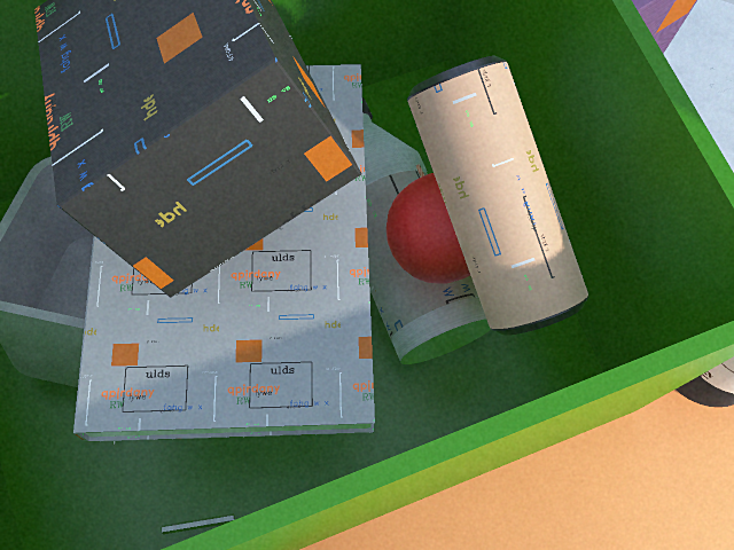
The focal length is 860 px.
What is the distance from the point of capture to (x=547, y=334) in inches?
22.81

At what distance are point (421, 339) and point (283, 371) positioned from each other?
135 millimetres

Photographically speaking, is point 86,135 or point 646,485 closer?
point 86,135

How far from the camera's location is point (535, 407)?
13.41 inches

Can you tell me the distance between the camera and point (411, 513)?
21.16 inches

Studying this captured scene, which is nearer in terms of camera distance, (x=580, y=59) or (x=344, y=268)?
(x=344, y=268)

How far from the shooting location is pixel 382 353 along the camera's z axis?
569mm

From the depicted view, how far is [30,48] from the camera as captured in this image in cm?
46.6

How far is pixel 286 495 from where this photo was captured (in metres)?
0.534

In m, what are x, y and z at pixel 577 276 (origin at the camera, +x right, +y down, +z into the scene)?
(0.105, 0.001, 0.427)

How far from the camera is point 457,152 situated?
41.5 cm

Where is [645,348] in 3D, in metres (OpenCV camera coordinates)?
(0.163, 0.043, 0.503)

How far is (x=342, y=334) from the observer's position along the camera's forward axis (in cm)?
40.7

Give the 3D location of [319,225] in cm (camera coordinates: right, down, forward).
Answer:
(-2.4, -2.5, 42.9)

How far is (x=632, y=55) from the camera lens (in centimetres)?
41.0

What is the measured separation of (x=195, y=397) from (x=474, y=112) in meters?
0.187

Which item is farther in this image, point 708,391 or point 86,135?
point 708,391

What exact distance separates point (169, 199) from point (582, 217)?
0.947 ft

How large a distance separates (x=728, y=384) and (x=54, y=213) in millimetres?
431

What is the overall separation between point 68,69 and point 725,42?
524 millimetres

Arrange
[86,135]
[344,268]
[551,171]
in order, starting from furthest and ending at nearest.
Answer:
[551,171] > [344,268] > [86,135]

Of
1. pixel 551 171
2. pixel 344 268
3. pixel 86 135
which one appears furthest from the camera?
pixel 551 171
